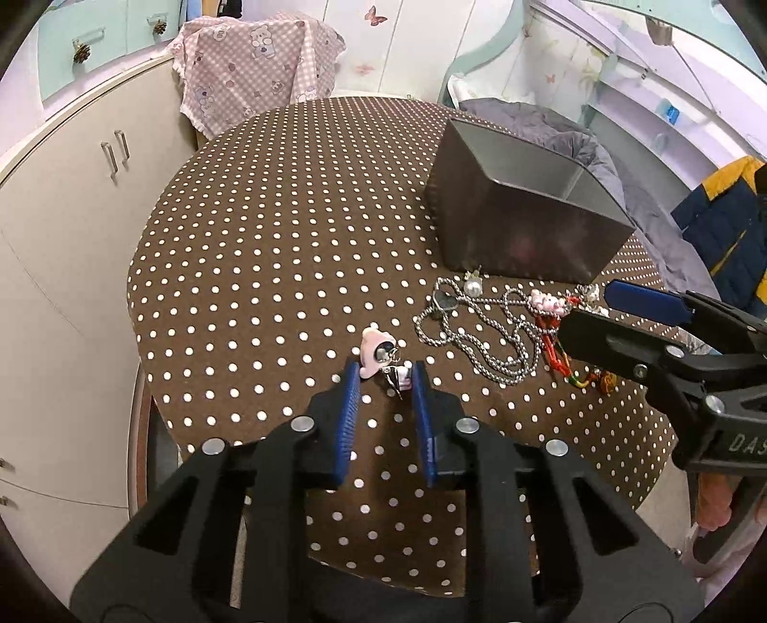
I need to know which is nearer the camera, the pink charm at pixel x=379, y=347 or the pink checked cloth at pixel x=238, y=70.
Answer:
the pink charm
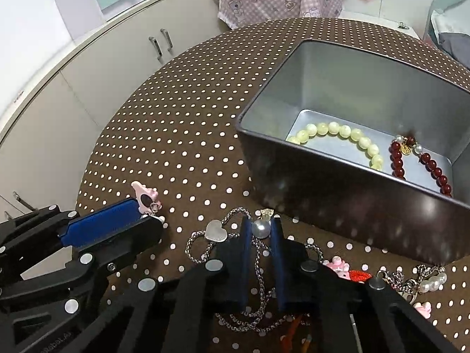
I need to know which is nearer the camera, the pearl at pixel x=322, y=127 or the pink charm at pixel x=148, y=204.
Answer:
the pink charm
